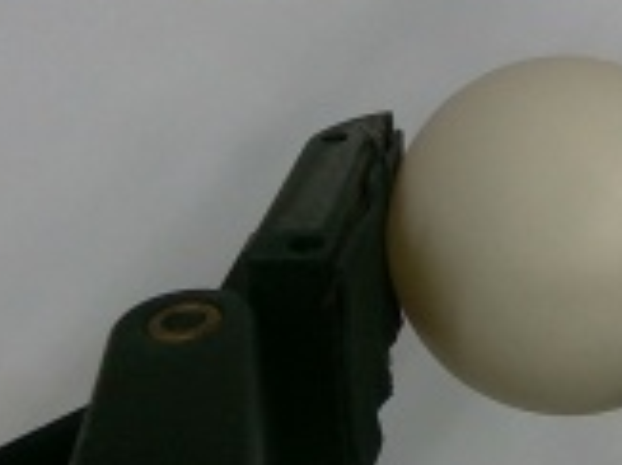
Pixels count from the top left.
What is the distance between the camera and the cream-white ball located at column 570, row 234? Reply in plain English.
About 68 millimeters.

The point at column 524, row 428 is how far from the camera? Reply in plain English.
I'd estimate 199 millimeters.

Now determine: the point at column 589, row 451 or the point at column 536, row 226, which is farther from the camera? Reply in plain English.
That's the point at column 589, row 451.

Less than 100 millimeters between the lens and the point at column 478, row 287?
yes

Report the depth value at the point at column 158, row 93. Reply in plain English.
Looks like 232 millimeters.

